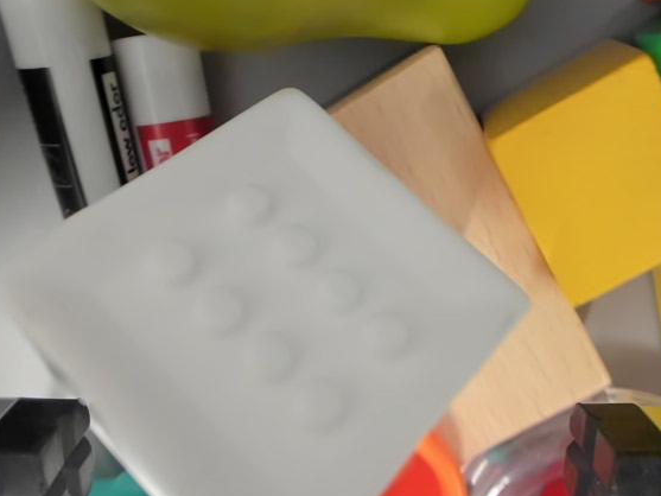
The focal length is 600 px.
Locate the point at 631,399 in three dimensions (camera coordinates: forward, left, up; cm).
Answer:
(15.3, -7.8, -3.9)

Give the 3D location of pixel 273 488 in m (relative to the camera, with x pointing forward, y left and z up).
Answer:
(0.072, 0.007, -0.029)

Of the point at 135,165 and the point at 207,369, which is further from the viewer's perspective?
the point at 135,165

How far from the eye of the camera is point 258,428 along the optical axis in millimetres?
75

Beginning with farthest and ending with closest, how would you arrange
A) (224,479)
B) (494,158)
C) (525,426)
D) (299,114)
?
(525,426) > (494,158) > (299,114) > (224,479)

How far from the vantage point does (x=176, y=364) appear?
0.252 ft

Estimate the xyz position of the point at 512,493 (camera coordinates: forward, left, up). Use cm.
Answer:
(15.8, -4.8, -6.5)

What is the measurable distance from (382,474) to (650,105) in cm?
8.6

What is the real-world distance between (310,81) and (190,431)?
3.71 inches

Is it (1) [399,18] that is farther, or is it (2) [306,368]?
(1) [399,18]

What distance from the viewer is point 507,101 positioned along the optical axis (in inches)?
5.50

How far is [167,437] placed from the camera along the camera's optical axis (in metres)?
0.072

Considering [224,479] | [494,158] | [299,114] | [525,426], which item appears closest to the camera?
[224,479]

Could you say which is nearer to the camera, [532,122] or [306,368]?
[306,368]

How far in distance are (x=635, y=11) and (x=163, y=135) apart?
11.0cm

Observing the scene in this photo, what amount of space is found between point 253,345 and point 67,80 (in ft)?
0.236

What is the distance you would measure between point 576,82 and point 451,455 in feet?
0.283

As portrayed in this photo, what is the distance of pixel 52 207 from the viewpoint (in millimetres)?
141

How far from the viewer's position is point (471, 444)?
0.474 feet

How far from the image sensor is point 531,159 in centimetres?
11.7

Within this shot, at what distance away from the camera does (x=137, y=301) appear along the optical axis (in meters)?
0.080

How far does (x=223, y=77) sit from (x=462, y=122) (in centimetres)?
5.8

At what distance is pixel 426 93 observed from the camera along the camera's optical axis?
12.1cm
